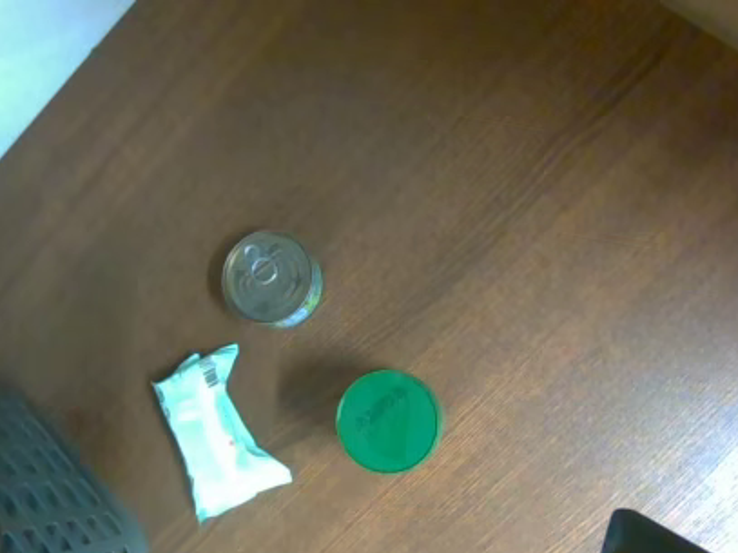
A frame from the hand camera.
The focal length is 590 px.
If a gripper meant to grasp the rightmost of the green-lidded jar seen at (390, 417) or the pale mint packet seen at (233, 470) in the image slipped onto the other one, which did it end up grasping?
the pale mint packet
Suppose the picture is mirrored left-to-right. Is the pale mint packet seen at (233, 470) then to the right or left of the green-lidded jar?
right
